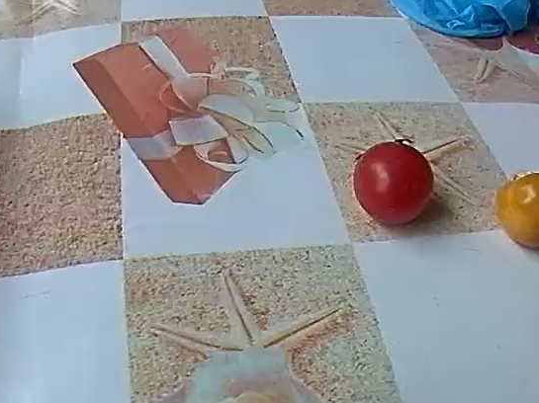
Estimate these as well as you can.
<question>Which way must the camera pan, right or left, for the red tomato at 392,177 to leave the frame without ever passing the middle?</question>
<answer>Left</answer>
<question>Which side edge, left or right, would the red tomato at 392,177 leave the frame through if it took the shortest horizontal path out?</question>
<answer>Right</answer>
